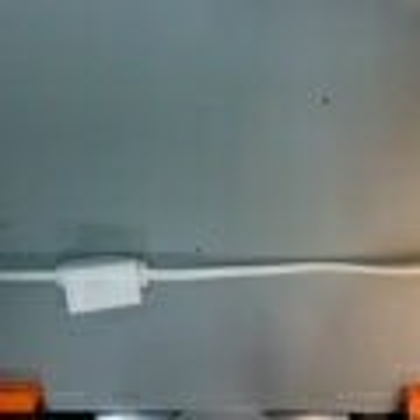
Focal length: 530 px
What width must the gripper clear to close on the inline switch? Reply in plain English.
roughly 33mm

Measure longest side of the inline switch. Reply in plain English.
Approximately 49mm.

